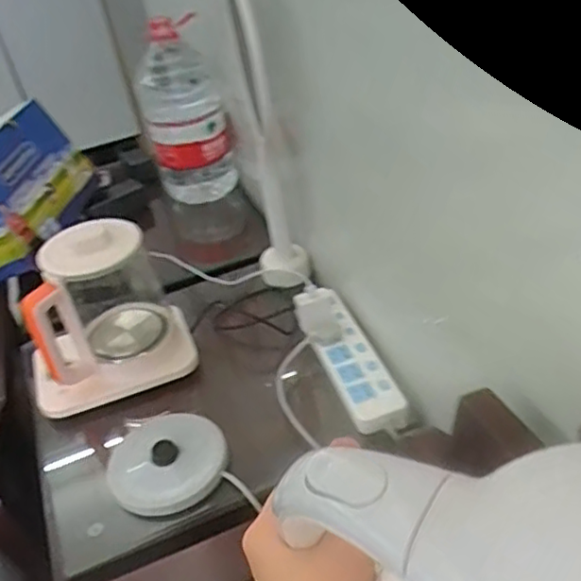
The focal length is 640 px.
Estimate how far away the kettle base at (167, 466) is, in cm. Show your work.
Opposite edges: (106, 465), (227, 465)
True size ≈ 15.8 cm
Size in the image = 227 − 106 = 121 px
Depth = focal length × true size / size in the image = 640 × 15.8 / 121 = 83.6 cm
